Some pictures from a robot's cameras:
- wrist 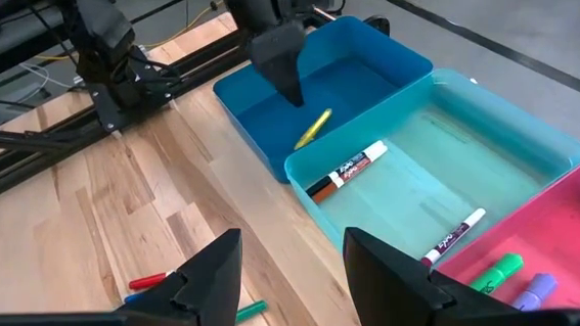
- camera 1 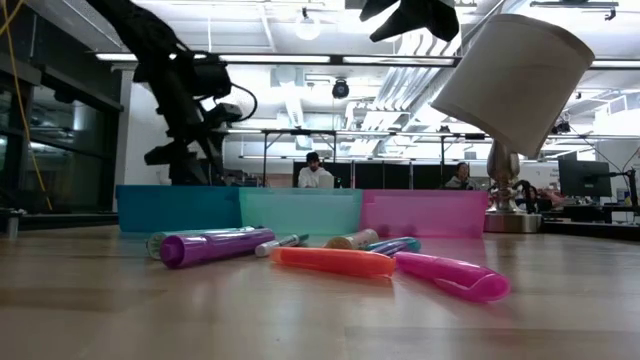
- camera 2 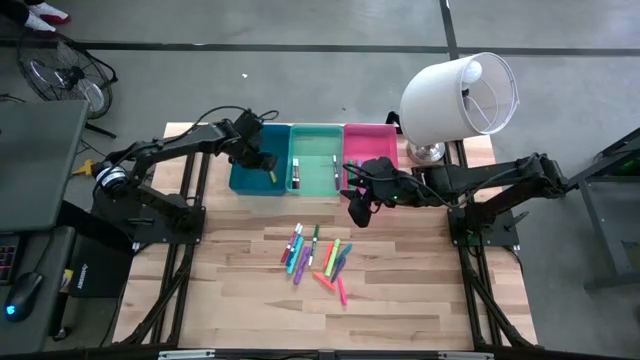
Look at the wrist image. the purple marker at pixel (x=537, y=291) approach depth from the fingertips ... 0.154 m
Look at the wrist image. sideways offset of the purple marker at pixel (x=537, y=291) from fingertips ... right by 0.242 m
